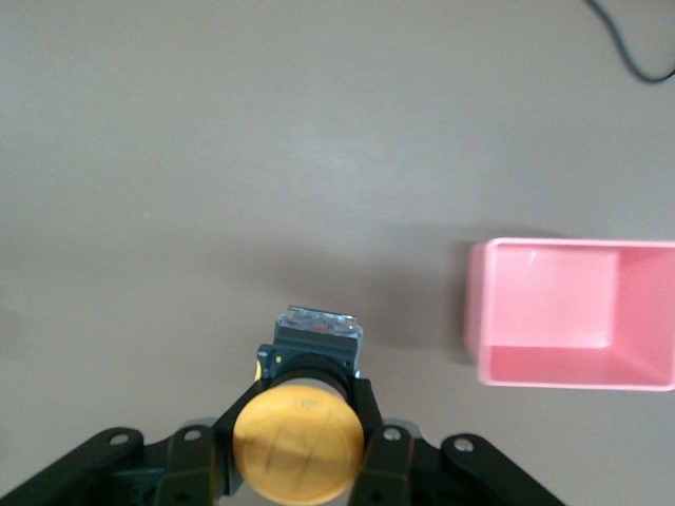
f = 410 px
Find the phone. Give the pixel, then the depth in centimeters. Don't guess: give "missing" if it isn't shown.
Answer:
missing
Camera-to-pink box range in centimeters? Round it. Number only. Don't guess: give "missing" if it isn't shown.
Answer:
33
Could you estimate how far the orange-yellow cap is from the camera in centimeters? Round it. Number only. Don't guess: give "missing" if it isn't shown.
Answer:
11
